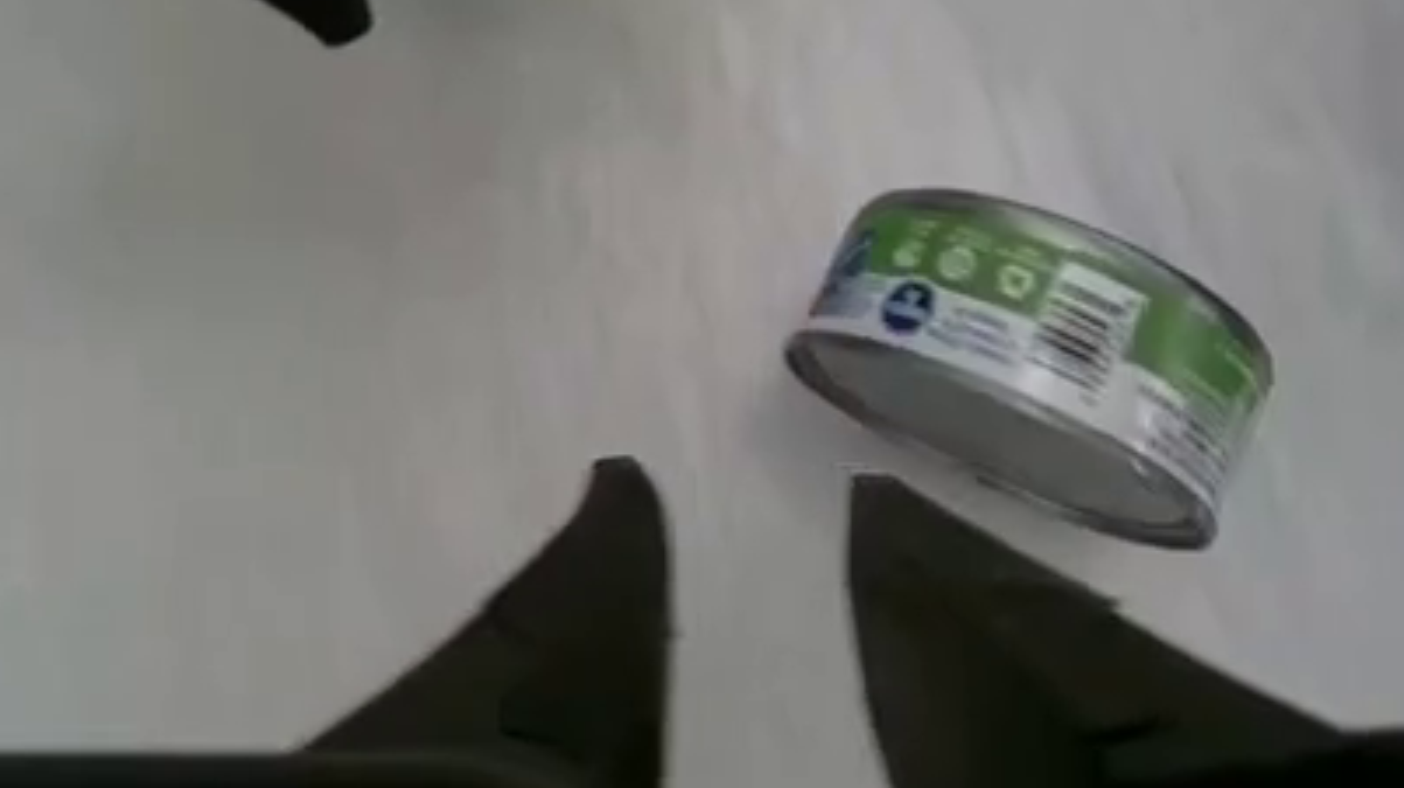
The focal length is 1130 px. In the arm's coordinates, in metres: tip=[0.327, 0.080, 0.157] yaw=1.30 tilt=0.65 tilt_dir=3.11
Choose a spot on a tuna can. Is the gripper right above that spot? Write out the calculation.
Tuna can: at (1010, 337)
Going straight down, the gripper lands at: (822, 577)
Offset right in the picture: about 0.034 m
Offset up in the picture: about 0.034 m
Picture right, in the arm's axes = (cos(yaw), sin(yaw)) = (cos(1.30), sin(1.30)) = (0.267, 0.964)
Picture up, in the arm's axes = (-sin(yaw), cos(yaw)) = (-0.964, 0.267)
Move = offset right * picture right + offset up * picture up = 0.034 * (0.267, 0.964) + 0.034 * (-0.964, 0.267) = (-0.024, 0.042) m
New position = tip + move = (0.327, 0.080) + (-0.024, 0.042) = (0.303, 0.122) m
Length of the move = sqrt((-0.024)^2 + 0.042^2) = 0.048 m
Lined up (within 0.02 m)? 0.048 >= 0.02, so no
